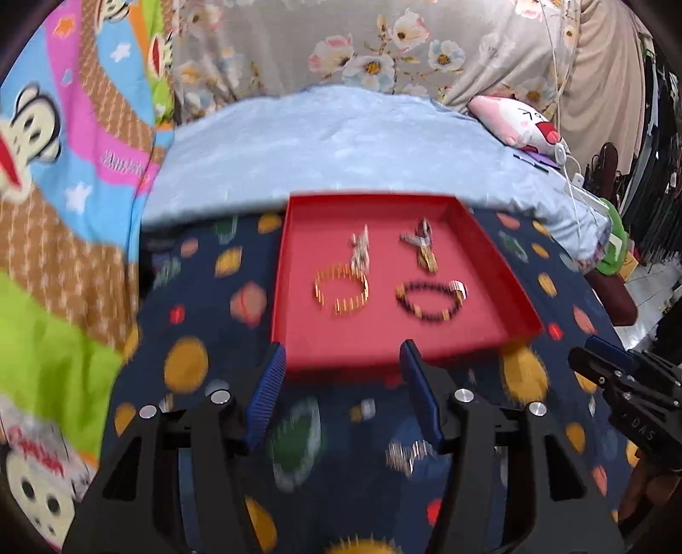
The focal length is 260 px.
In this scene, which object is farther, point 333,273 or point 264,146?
point 264,146

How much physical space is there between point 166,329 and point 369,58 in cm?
111.3

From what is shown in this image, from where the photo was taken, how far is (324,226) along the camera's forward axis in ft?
1.18

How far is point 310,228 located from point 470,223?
21.9 centimetres

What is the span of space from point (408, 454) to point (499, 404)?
0.325 feet

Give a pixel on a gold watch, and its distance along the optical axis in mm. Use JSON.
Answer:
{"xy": [422, 249], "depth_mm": 321}

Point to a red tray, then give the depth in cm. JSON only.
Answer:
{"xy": [279, 273], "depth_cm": 23.7}

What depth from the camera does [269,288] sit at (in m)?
0.28

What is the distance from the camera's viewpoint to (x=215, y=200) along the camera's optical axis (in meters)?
0.35

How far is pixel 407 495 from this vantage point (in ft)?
0.47

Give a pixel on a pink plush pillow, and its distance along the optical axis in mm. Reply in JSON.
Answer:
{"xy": [516, 124], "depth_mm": 692}

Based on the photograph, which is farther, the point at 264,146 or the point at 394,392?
the point at 264,146

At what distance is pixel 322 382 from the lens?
0.663 feet

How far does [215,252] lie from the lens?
327 millimetres

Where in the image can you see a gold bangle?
(341, 290)

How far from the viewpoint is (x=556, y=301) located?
0.28 m

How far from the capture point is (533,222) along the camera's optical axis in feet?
1.36

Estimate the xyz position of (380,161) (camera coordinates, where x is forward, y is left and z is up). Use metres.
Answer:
(0.456, -0.073, 0.217)

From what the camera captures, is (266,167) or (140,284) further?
(266,167)

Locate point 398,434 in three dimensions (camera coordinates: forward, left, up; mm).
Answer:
(179, -46, -126)

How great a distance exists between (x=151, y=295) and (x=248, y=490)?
0.838 feet

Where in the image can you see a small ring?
[458, 290]

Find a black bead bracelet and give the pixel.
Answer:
[429, 301]
